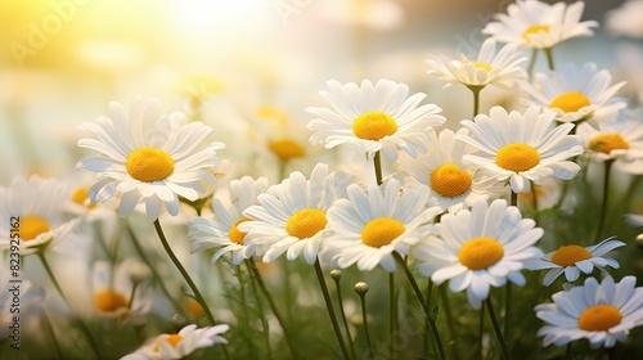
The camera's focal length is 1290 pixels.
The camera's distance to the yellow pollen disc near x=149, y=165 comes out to 429 millimeters.
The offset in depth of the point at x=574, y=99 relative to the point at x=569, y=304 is 62 millimeters.
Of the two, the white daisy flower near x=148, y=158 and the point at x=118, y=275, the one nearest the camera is the white daisy flower near x=148, y=158.
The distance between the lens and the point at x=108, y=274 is 548 millimeters.
